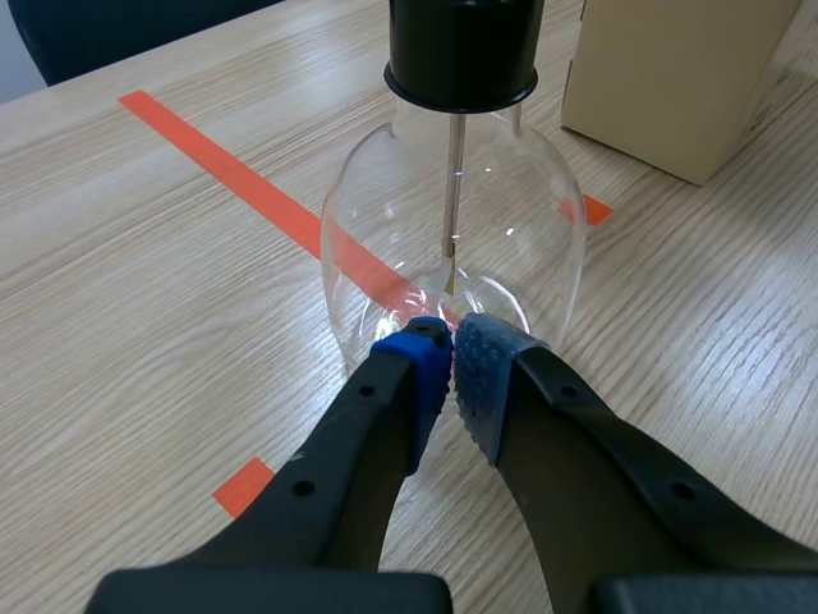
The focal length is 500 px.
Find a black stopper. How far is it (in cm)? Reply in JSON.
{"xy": [462, 54], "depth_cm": 11.4}
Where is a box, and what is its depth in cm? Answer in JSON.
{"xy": [678, 82], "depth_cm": 25.8}
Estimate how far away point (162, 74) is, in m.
0.391
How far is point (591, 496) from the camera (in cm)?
8.7
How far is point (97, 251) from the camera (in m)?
0.264
